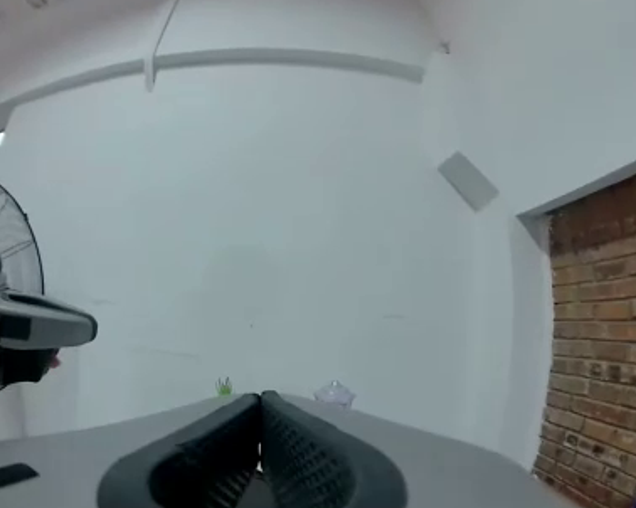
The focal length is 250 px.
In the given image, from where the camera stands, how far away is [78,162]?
82.9 cm

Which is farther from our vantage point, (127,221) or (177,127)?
(177,127)

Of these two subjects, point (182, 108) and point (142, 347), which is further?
point (182, 108)

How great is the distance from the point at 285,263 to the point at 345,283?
232 millimetres

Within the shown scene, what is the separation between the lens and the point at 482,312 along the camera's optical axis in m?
0.996

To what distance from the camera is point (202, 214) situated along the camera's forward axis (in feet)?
2.919

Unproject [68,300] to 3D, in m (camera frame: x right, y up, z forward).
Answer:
(-1.018, -0.190, 0.724)

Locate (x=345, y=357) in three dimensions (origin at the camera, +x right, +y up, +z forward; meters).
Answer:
(0.108, -0.368, 0.886)

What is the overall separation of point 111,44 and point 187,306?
1599 mm

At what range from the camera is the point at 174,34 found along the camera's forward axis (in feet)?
3.207

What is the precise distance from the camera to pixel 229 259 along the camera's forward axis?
877mm

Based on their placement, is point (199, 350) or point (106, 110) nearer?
point (199, 350)

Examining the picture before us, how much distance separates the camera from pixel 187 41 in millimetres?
976

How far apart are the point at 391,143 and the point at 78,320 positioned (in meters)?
1.203

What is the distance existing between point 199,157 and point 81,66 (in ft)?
3.584

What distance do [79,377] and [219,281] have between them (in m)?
0.744

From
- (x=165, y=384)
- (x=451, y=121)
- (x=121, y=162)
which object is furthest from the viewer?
(x=451, y=121)

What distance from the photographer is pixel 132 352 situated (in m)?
0.748

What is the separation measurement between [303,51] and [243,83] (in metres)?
0.336

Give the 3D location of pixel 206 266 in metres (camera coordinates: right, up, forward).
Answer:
(-0.403, -0.045, 0.858)

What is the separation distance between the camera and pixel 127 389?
0.717 meters

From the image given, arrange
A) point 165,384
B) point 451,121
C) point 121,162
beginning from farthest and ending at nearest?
point 451,121
point 121,162
point 165,384

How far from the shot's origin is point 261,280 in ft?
2.902
